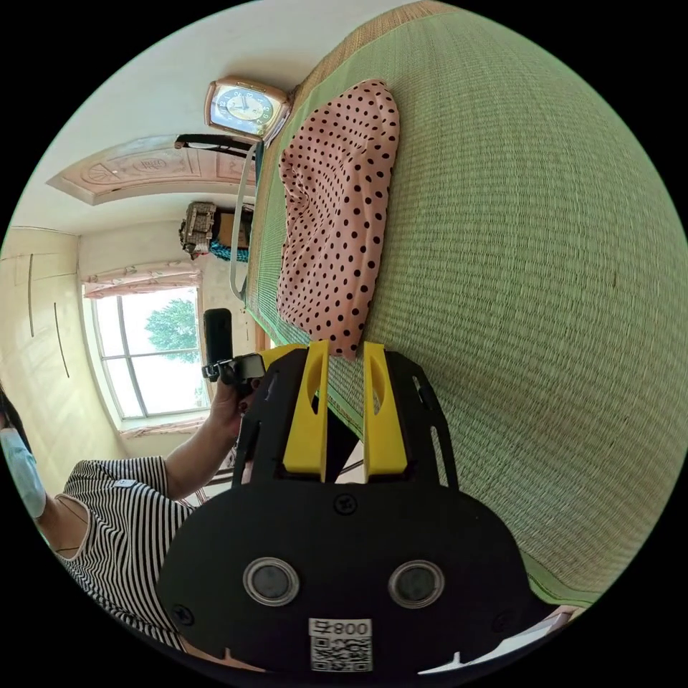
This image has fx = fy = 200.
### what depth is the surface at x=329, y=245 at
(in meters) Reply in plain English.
The distance between the lens and the surface at x=329, y=245 is 0.201 m.

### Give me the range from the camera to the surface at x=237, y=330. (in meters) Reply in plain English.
The camera is separated from the surface at x=237, y=330 by 2.878 m.

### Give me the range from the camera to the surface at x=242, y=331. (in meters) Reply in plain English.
The camera depth at the surface at x=242, y=331 is 2.931 m.

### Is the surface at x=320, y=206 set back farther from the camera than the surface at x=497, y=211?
yes

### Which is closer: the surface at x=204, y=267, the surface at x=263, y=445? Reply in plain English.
Weighing the surface at x=204, y=267 against the surface at x=263, y=445 for camera distance, the nearer is the surface at x=263, y=445.

